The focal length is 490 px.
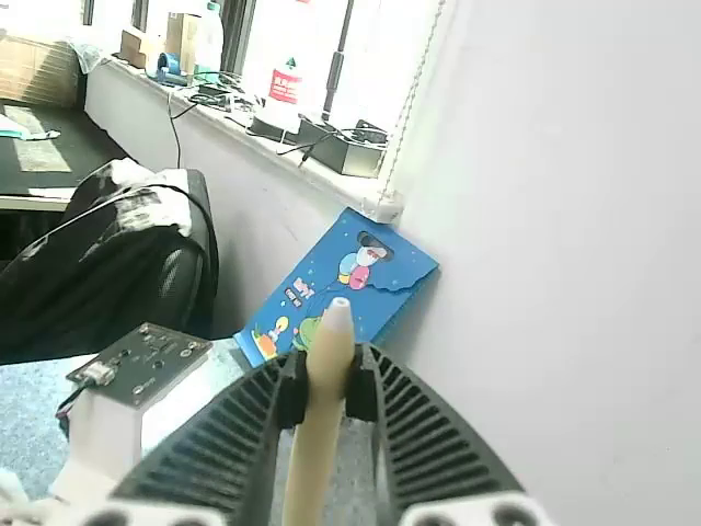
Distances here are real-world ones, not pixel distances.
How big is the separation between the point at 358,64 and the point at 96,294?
0.548 meters

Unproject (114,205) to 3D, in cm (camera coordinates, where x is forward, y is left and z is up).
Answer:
(73.5, 36.5, 8.6)

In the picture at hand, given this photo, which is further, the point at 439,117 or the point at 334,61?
the point at 334,61

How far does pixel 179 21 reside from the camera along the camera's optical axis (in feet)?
3.807

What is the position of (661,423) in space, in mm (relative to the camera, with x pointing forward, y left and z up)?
(420, -254, -135)

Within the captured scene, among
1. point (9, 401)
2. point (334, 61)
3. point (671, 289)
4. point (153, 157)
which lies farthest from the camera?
point (153, 157)

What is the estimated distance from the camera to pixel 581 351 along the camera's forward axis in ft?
1.540

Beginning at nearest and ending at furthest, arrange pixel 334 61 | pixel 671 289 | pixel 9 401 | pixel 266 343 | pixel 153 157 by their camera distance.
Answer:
pixel 671 289
pixel 9 401
pixel 266 343
pixel 334 61
pixel 153 157

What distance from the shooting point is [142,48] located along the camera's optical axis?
1276mm

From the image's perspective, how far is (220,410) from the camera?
0.321 feet

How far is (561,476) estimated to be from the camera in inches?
19.10

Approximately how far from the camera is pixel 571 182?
0.475 metres

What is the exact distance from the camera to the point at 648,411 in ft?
1.402

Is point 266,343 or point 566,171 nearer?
point 566,171

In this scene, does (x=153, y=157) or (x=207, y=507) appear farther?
(x=153, y=157)

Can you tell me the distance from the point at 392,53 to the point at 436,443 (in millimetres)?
781

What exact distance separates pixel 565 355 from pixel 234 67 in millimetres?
1006

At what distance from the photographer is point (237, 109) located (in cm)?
99.1

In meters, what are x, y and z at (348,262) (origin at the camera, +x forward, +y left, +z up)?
(0.645, 0.016, 0.002)

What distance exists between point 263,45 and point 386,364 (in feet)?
3.589

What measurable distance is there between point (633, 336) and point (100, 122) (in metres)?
1.538

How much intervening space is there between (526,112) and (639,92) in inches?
4.15

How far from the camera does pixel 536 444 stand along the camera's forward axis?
505 millimetres
